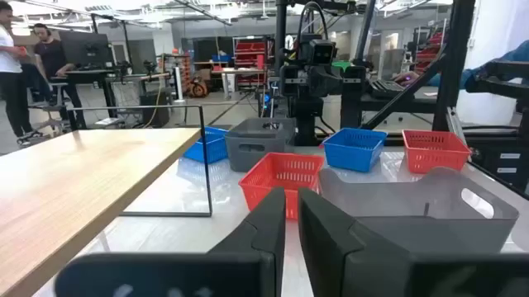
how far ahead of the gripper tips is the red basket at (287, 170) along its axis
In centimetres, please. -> Estimated 40.4 cm.
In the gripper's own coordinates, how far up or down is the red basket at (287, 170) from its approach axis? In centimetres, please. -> Move the gripper 16.8 cm down.
